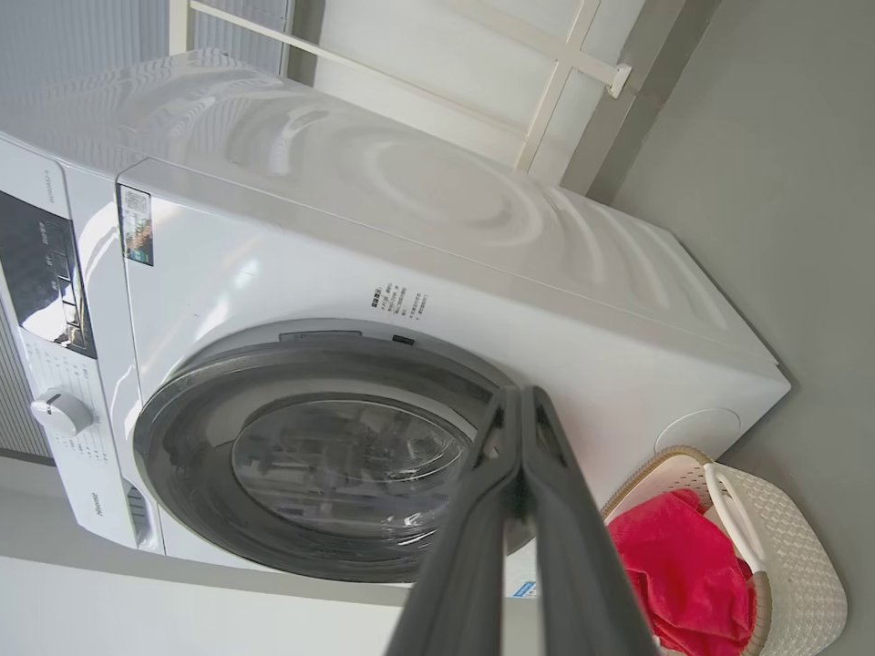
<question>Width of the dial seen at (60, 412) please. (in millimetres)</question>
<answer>That'd be about 58 mm.</answer>
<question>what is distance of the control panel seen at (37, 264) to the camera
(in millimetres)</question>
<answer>Its depth is about 392 mm.</answer>
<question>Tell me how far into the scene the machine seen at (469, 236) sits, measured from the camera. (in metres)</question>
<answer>0.502 m.</answer>
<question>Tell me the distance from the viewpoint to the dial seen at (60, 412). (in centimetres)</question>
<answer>The camera is 47.8 cm from the dial seen at (60, 412).</answer>
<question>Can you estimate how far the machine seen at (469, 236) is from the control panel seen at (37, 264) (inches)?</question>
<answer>Straight line: 16.0 in.</answer>
